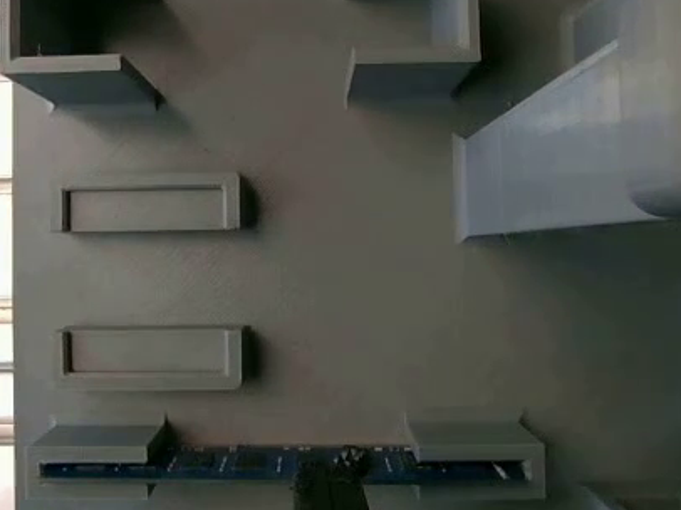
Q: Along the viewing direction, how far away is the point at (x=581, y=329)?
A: 8.4 inches
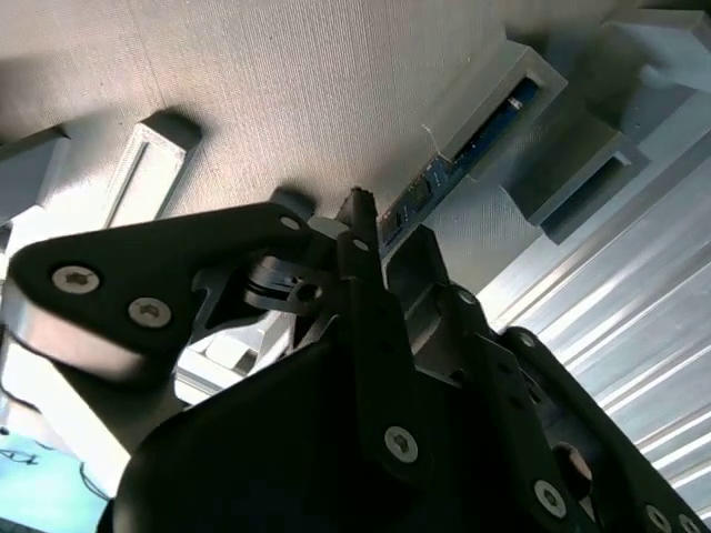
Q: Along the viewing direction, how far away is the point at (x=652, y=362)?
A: 8.0 inches
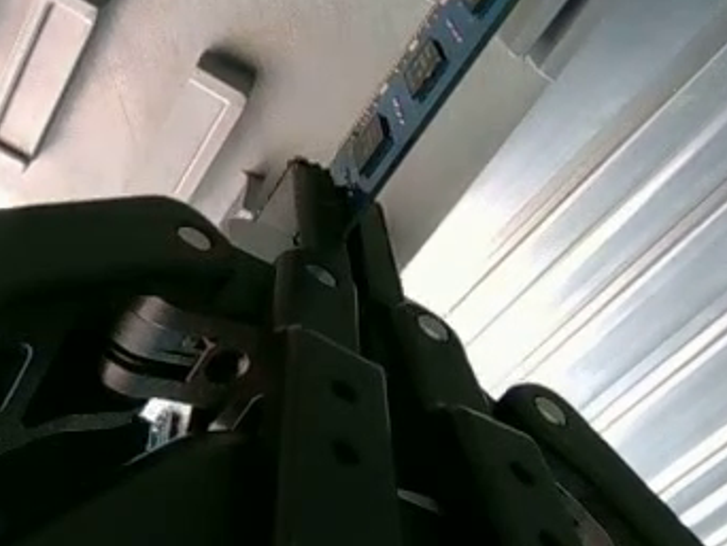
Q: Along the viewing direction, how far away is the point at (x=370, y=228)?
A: 6.2 inches
